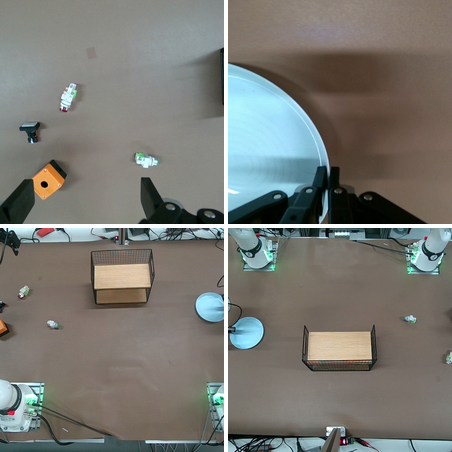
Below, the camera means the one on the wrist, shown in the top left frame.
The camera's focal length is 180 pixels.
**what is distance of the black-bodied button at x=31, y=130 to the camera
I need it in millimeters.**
About 509 millimeters.

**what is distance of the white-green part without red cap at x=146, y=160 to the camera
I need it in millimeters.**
About 518 millimeters.

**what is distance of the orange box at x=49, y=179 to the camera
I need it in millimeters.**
About 502 millimeters.

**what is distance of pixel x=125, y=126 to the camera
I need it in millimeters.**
About 538 millimeters.

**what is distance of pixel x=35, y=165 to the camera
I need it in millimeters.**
About 563 millimeters.

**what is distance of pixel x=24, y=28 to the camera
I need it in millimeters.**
About 492 millimeters.

